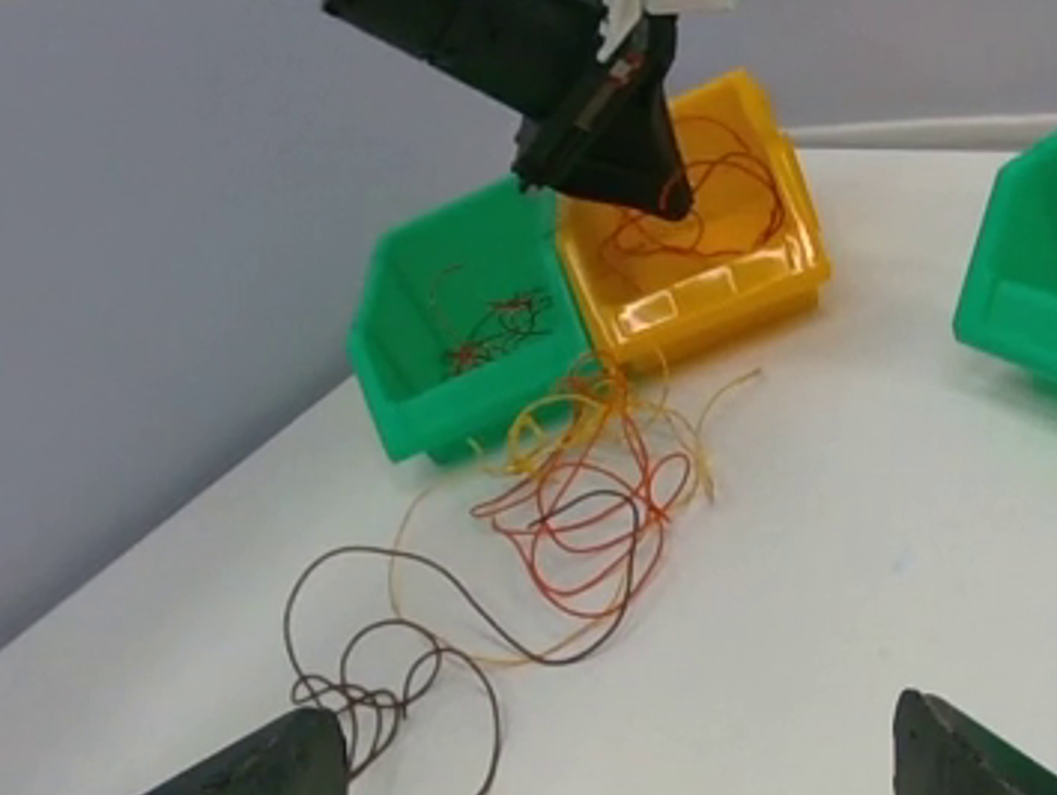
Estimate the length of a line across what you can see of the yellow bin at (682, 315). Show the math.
Real size: about 12.4 cm
Opposite edges: (564, 273), (803, 177)
Apparent size = sqrt((803 - 564)^2 + (273 - 177)^2) = 258 px
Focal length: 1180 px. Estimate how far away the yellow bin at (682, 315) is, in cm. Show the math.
Depth = focal length * real size / apparent size = 1180 * 12.4 / 258 = 56.7 cm
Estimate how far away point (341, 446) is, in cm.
70.8
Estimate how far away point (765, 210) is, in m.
0.691
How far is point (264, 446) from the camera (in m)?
0.758
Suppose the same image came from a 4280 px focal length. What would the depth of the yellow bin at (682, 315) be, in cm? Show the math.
Depth = focal length * real size / apparent size = 4280 * 12.4 / 258 = 205.7 cm
